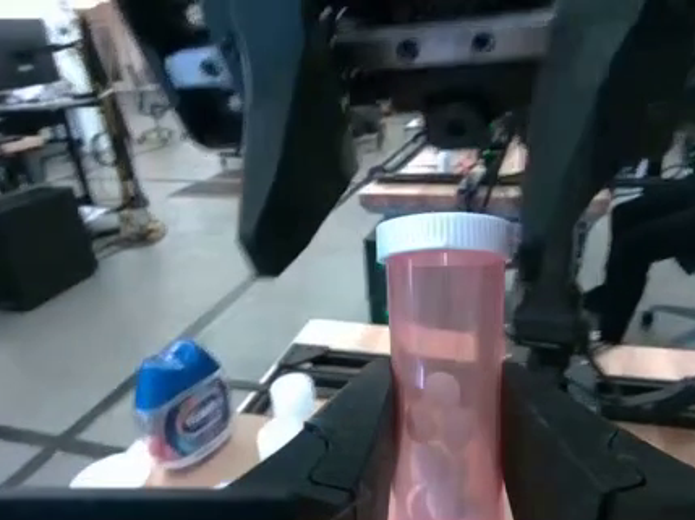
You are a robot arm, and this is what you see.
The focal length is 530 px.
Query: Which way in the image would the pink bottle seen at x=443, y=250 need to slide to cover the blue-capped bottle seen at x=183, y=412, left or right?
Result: left
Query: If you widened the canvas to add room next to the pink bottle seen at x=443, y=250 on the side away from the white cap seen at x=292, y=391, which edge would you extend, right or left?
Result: right
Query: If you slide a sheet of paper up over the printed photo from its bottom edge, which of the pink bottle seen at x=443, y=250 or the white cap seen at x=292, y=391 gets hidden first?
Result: the white cap
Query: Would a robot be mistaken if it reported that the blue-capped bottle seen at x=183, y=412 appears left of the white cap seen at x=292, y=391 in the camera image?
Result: no
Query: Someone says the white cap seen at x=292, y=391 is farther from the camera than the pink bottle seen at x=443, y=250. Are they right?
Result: yes
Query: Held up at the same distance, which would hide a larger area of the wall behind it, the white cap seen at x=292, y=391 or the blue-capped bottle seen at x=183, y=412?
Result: the blue-capped bottle
